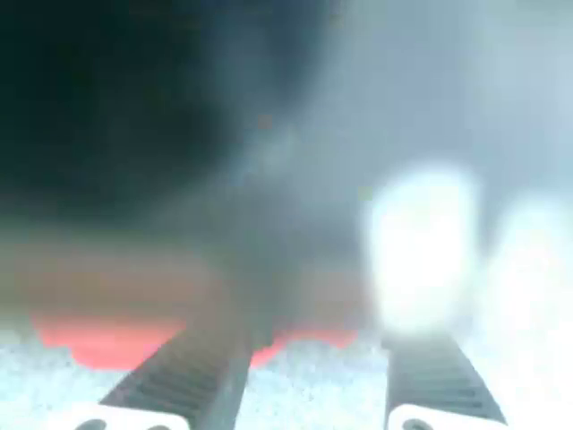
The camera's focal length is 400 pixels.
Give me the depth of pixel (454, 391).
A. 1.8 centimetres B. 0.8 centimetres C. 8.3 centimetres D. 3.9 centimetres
C
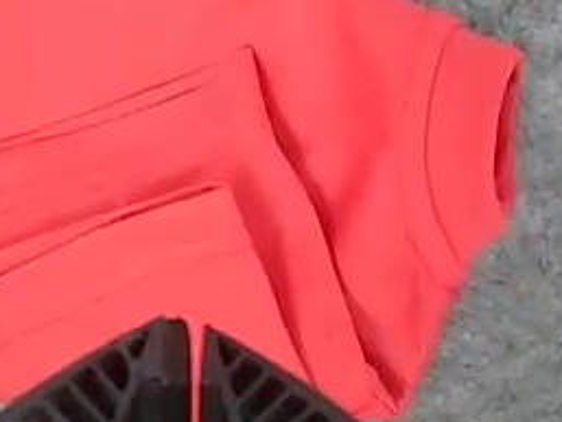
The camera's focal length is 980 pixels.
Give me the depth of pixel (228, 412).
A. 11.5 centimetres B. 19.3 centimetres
A
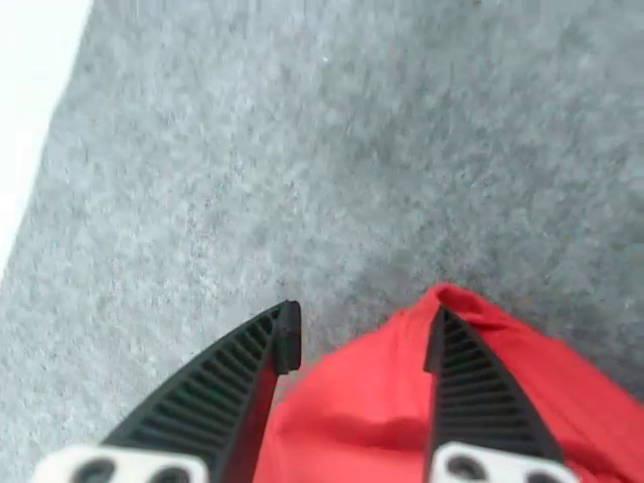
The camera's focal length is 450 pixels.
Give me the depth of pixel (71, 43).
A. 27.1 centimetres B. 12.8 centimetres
A
